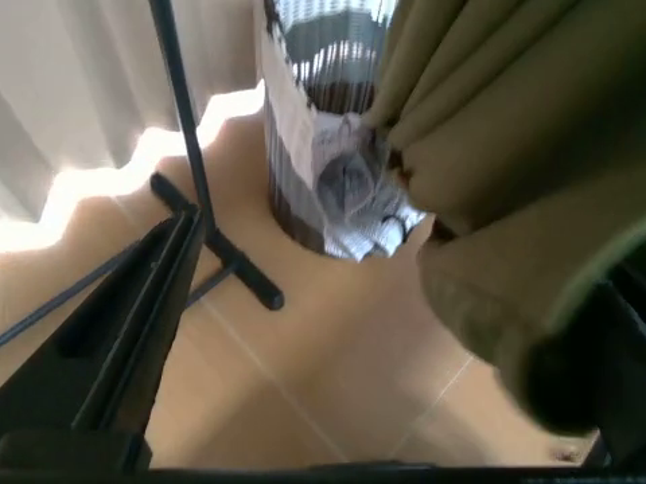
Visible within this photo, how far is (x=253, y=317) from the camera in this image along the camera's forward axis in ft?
2.68

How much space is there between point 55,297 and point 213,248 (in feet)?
0.94

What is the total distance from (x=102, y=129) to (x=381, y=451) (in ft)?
2.46

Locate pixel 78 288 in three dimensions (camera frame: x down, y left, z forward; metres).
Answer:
(0.083, 0.443, 0.805)

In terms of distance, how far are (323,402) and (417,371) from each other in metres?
0.18

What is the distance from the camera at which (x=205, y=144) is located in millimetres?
972

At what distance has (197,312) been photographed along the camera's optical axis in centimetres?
80.7

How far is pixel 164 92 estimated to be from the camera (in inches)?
33.28

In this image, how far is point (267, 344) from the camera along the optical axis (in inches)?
31.42

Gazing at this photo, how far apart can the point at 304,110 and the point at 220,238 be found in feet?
1.37

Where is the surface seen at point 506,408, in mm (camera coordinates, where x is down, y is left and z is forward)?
(303, -335, 801)

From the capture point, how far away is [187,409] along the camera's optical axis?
0.73 metres

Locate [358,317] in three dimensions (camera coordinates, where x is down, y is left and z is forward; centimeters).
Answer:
(14.3, -6.7, 84.4)

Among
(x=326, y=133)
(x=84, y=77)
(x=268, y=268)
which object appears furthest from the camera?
(x=268, y=268)

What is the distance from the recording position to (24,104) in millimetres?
688

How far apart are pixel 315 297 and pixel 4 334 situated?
53.4 centimetres

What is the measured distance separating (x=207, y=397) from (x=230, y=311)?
154mm

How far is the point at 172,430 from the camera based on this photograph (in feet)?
2.34

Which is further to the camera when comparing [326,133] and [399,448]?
[399,448]

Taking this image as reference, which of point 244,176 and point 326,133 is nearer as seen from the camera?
point 326,133

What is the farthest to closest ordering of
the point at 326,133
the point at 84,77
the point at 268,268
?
the point at 268,268, the point at 84,77, the point at 326,133

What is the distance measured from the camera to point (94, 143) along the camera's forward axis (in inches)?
32.26

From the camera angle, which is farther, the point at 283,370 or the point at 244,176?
the point at 244,176
